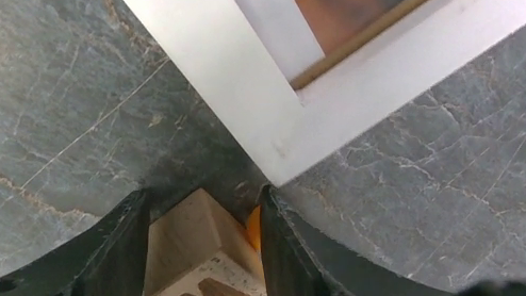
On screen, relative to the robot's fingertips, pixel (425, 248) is lower.
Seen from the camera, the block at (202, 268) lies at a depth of 5.3 inches.
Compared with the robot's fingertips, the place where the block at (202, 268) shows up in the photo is lower.
